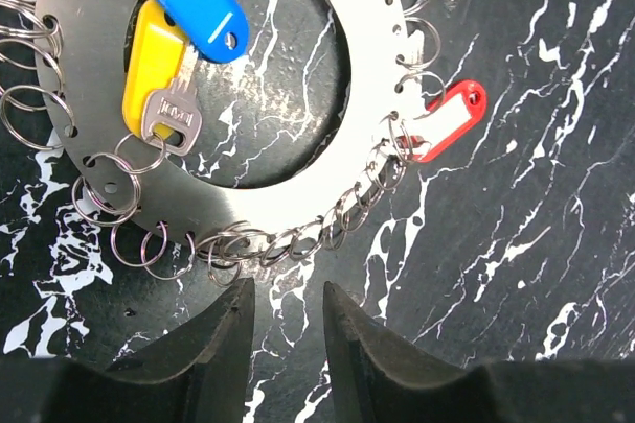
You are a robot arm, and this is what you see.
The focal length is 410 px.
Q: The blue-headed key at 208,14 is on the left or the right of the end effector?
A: left
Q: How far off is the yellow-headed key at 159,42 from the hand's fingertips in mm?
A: 97
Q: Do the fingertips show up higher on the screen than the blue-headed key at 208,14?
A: no
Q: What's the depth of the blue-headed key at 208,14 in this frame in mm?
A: 141
